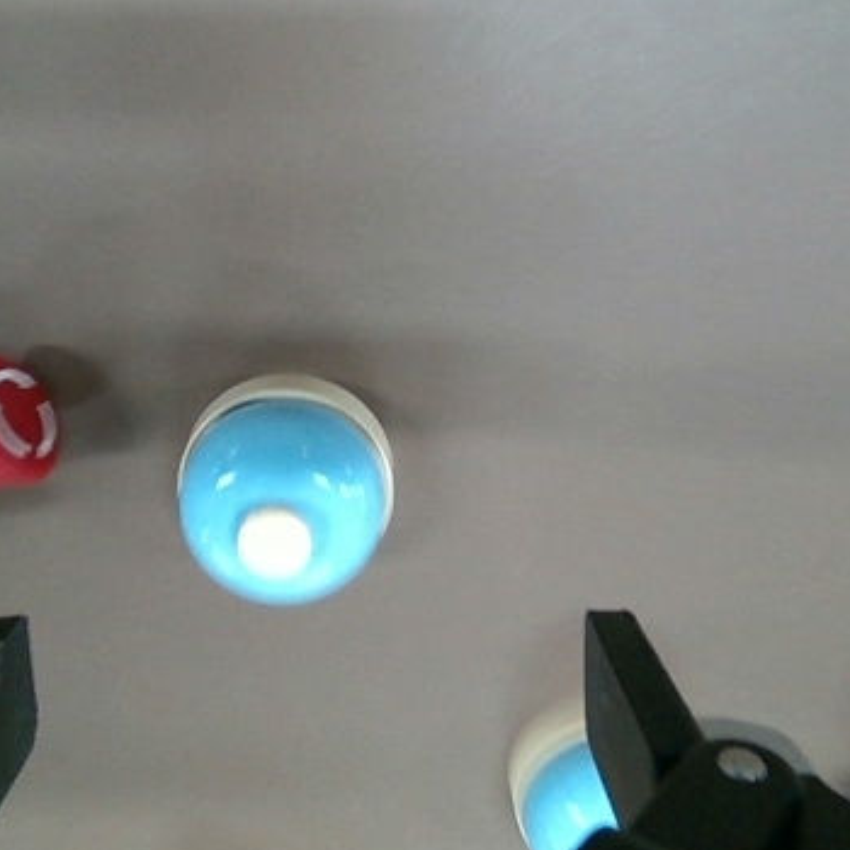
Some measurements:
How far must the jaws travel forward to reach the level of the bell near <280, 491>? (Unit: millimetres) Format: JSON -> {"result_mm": 90}
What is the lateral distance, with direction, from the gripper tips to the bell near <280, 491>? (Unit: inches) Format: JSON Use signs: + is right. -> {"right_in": -0.5}
